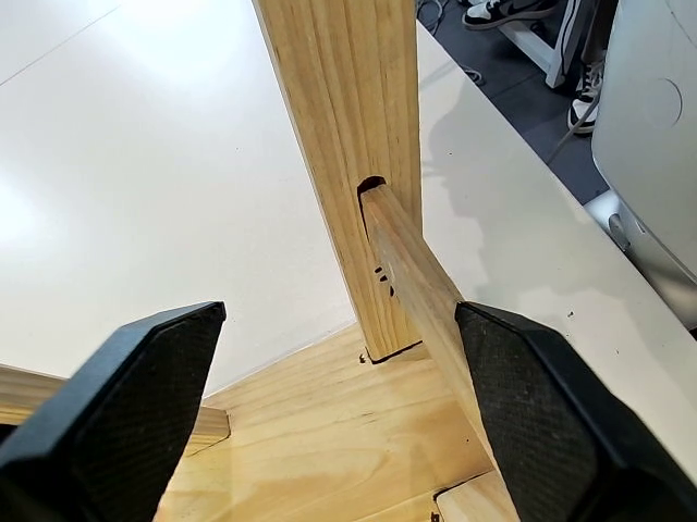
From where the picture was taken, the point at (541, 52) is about 39.8 inches away.
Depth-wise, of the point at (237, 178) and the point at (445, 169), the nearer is the point at (445, 169).
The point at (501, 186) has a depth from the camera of 9.2 inches.
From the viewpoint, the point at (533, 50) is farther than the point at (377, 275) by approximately 35.0 inches.
